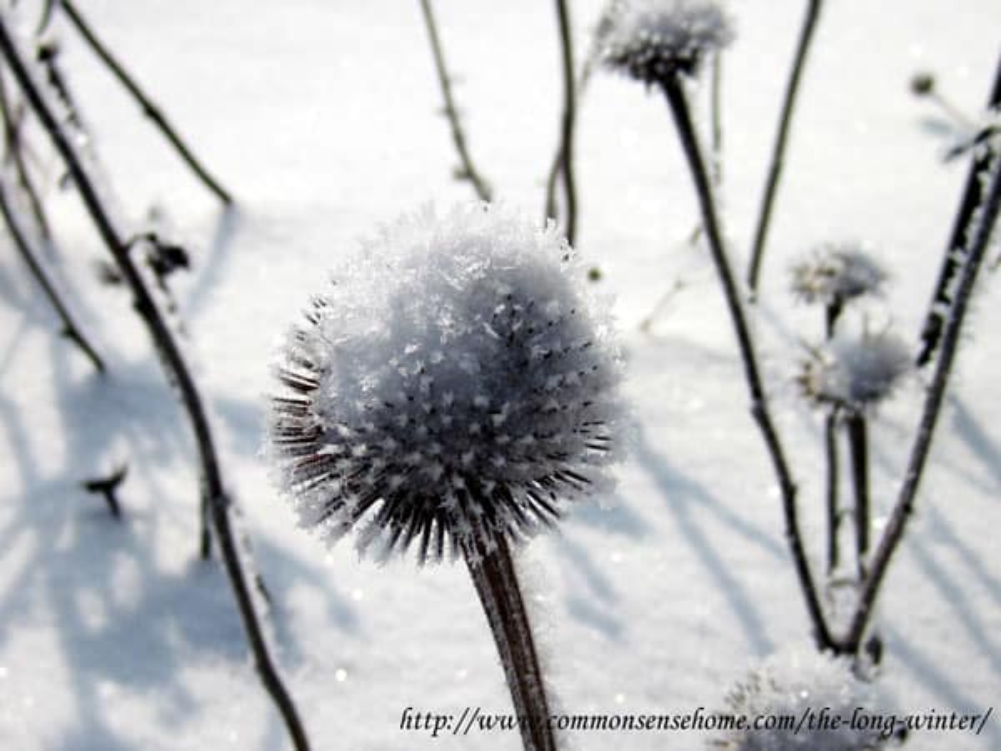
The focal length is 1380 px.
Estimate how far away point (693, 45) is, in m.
0.306
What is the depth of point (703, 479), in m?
0.400
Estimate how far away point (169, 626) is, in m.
0.352
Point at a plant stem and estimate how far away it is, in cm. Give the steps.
Pixel: (749, 359)
Endpoints: (674, 79), (824, 645)
Apparent size = sqrt((824 - 674)^2 + (645 - 79)^2) = 586 px
Physical size ≈ 13.0 cm
Depth = focal length * physical size / apparent size = 1380 * 13.0 / 586 = 30.6 cm
